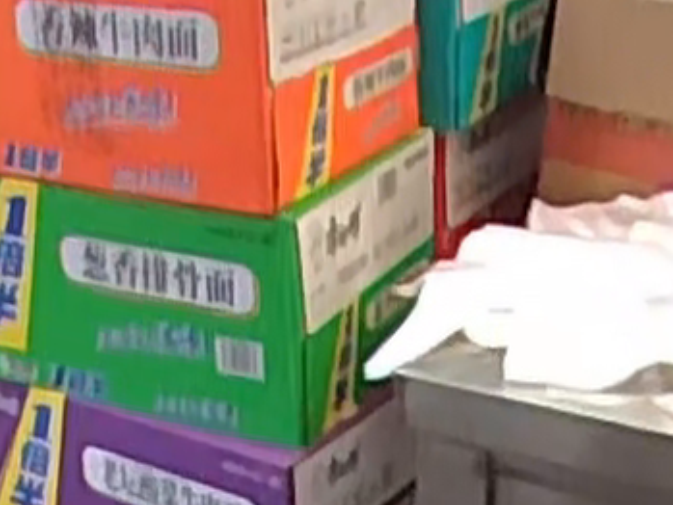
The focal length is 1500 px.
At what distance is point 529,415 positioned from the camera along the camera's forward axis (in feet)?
3.855

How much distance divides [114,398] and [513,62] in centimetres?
54.6

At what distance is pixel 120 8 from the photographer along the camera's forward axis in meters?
1.255

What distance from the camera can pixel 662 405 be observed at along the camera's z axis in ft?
3.764

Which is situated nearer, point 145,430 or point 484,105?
point 145,430

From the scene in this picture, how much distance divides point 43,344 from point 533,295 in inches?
19.25

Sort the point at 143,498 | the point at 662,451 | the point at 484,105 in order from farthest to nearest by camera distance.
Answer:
the point at 484,105 > the point at 143,498 > the point at 662,451

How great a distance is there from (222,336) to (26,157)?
0.251 m

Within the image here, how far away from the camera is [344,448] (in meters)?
1.389

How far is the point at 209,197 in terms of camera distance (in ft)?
4.237

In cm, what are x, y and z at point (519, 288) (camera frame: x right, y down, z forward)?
(15.6, 3.1, 130.6)

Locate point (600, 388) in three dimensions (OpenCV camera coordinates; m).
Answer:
(0.201, 0.104, 1.175)

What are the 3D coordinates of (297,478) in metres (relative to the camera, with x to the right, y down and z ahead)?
(-0.035, 0.205, 1.357)

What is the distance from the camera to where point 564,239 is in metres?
1.388

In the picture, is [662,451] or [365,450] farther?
[365,450]

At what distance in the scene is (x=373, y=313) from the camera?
1.416 m

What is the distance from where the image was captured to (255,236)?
129.4 centimetres

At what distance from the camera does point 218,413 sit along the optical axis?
136.0 centimetres

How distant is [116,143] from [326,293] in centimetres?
22.9

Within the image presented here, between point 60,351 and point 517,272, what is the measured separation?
45.0 centimetres

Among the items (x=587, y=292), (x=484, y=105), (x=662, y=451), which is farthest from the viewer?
(x=484, y=105)

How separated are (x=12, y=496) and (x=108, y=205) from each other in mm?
395

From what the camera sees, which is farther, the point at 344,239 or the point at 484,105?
the point at 484,105
